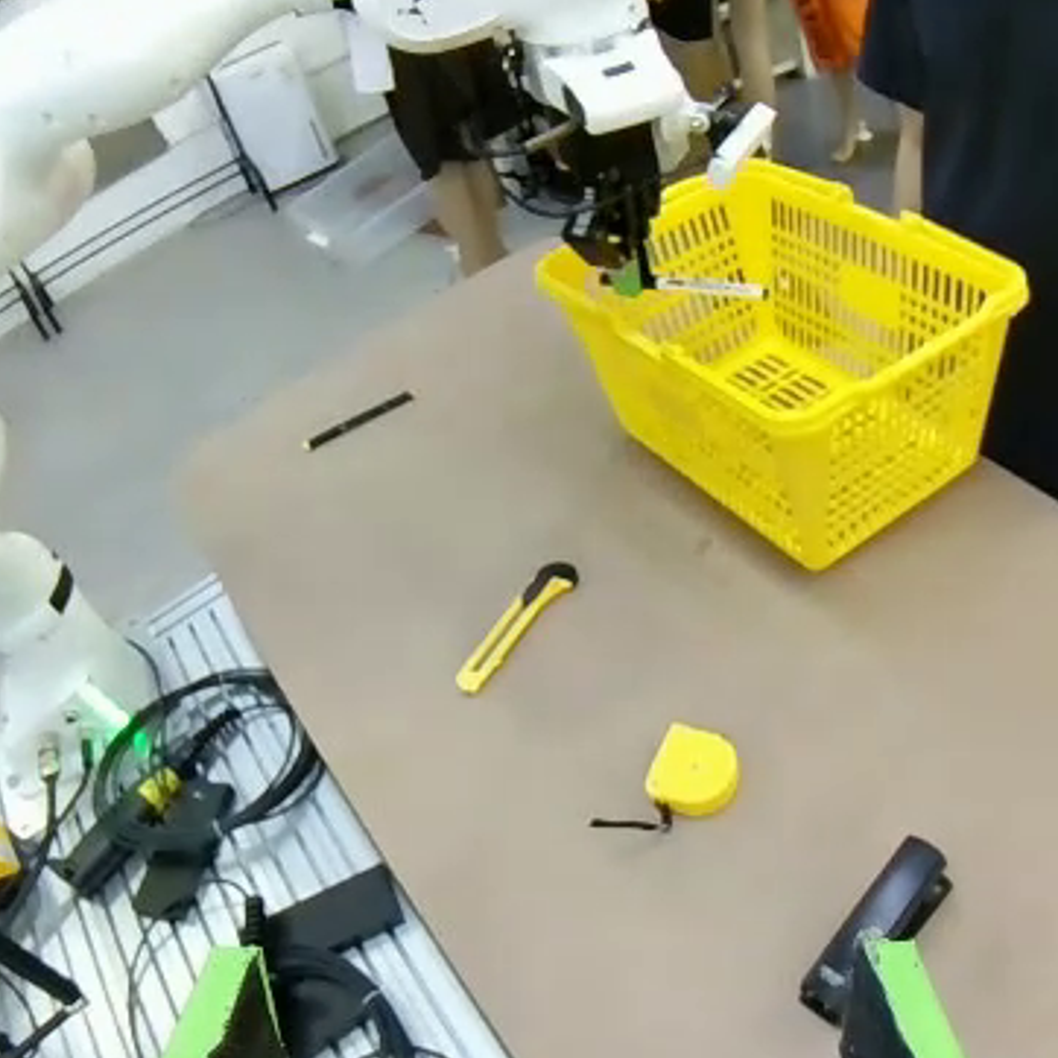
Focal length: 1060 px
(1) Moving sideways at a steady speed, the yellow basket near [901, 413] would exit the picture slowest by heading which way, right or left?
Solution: left
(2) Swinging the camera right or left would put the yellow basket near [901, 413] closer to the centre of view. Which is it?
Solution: right
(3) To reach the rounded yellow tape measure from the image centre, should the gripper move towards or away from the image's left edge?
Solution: away from
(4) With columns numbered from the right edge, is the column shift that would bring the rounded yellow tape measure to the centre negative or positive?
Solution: positive
